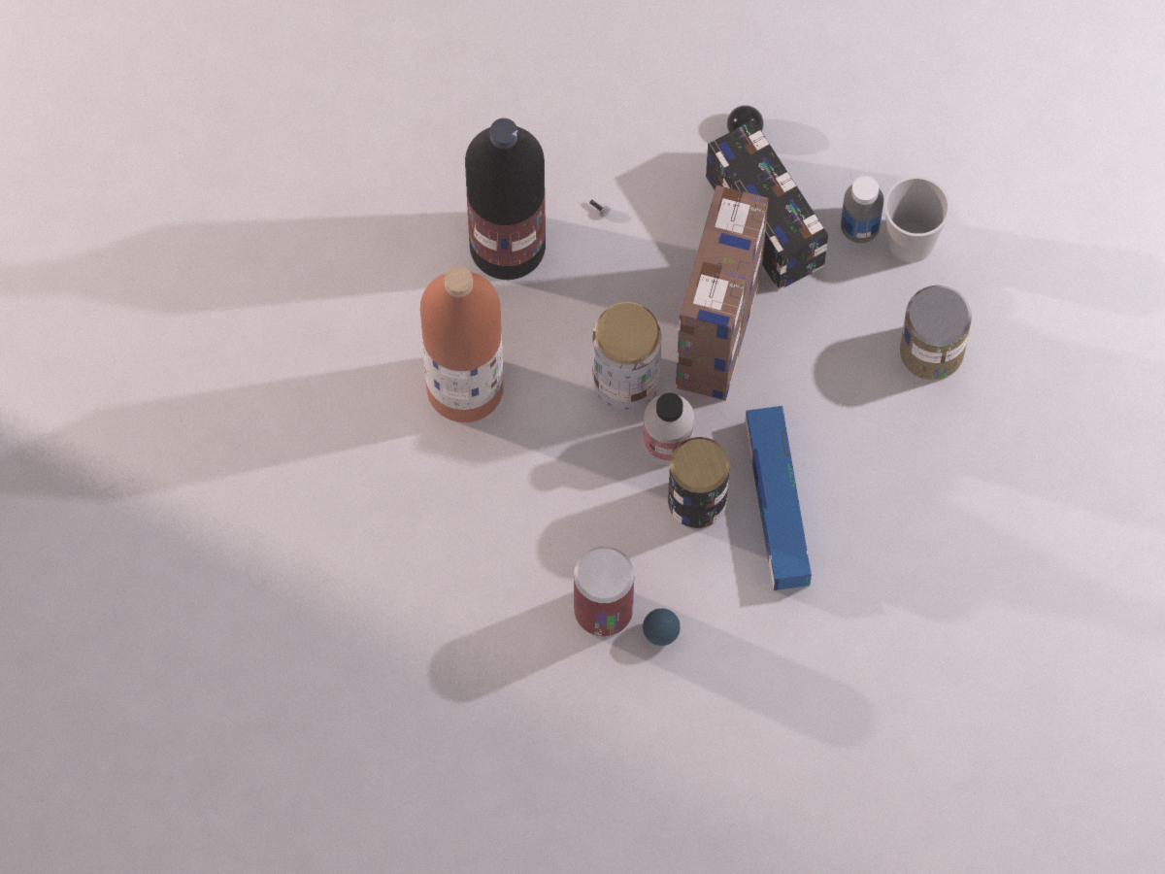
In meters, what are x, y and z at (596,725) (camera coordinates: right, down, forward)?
(0.016, 0.320, 5.137)

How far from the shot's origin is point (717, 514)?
520.0cm

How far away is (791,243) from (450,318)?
447 millimetres

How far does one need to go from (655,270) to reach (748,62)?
287 millimetres

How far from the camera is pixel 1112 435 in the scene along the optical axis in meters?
5.263

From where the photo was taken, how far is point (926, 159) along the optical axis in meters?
5.388

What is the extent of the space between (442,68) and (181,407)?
0.517 m

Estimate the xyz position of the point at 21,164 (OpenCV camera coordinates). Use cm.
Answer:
(-65.1, -31.6, 538.4)

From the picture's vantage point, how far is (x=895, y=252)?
5328mm

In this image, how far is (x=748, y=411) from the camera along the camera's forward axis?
5.233 metres

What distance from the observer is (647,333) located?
16.892 ft

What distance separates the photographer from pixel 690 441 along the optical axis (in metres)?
5.129

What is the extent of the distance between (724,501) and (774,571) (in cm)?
9.8

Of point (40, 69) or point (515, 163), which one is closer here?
point (515, 163)

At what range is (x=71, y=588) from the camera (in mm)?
5195

